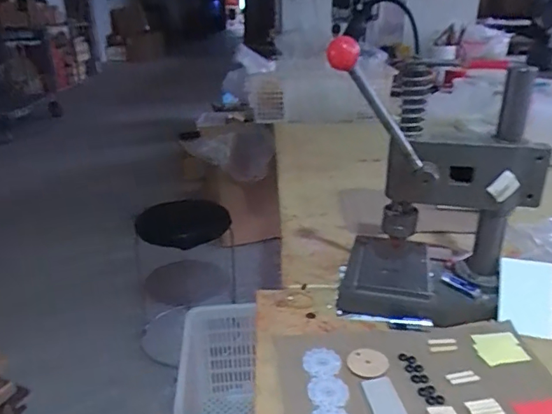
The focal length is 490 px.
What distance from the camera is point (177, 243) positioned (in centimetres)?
150.4

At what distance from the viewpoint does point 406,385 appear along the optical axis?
19.41 inches

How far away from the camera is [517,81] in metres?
0.544

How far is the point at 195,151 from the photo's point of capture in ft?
8.216

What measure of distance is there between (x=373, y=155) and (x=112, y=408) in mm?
1162

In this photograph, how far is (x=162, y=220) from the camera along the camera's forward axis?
1550 millimetres

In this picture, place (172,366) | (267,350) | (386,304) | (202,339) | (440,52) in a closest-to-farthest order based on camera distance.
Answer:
1. (267,350)
2. (386,304)
3. (202,339)
4. (172,366)
5. (440,52)

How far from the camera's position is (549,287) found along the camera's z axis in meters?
0.580

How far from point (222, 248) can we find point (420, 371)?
1850mm

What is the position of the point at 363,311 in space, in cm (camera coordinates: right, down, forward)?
(10.8, 13.0, 60.7)

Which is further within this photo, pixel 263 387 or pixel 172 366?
pixel 172 366

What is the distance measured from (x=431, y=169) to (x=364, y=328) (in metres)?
0.205

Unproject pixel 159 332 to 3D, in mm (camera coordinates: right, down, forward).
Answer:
(-416, 447, 1736)

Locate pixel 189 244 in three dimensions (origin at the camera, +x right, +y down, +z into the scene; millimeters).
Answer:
(-271, 119, 1523)

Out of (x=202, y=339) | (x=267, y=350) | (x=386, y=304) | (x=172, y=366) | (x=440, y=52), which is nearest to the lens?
(x=267, y=350)

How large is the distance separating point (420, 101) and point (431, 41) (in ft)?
7.690

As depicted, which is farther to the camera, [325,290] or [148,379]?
[148,379]

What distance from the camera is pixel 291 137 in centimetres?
138.9

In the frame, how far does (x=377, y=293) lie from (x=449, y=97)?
1.169 metres

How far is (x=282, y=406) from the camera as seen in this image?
1.529 feet

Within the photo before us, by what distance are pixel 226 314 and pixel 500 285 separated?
2.921 feet

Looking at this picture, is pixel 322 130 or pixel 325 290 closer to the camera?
pixel 325 290

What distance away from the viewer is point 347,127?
1430 millimetres
